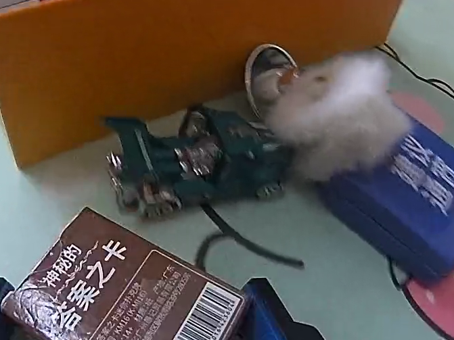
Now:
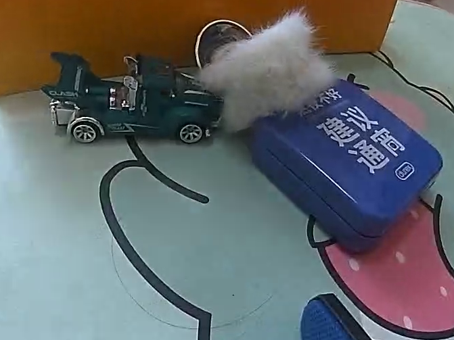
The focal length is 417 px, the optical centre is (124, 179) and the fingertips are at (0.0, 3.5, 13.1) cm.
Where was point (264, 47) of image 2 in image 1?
[355, 108]
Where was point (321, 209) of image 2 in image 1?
[405, 255]
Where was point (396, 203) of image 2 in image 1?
out of view
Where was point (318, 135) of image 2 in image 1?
[395, 181]
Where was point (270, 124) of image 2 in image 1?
[353, 176]
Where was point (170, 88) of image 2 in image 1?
[249, 148]
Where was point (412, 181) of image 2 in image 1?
out of view
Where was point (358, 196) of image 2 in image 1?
[437, 239]
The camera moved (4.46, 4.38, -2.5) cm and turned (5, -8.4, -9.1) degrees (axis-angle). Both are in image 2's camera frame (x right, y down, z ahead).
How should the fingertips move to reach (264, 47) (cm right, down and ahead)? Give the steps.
In image 1: (355, 108)
Lens distortion: too large to triangulate
Estimated depth ≈ 12.9 cm
Right of the camera ≈ 4.7 cm
Down from the camera ≈ -4.4 cm
Offset = (right, down, depth) − fingertips = (4.7, -4.4, 12.9) − (0.0, 3.5, 13.1) = (4.7, -7.9, -0.2) cm
If I closed now, would that point be between the fingertips? no
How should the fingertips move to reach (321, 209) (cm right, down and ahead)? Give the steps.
In image 1: (405, 255)
Lens distortion: too large to triangulate
Estimated depth ≈ 13.2 cm
Right of the camera ≈ 6.8 cm
Down from the camera ≈ 1.0 cm
Offset = (right, down, depth) − fingertips = (6.8, 1.0, 13.2) − (0.0, 3.5, 13.1) = (6.8, -2.5, 0.1) cm
If I closed now, would that point be between the fingertips? no
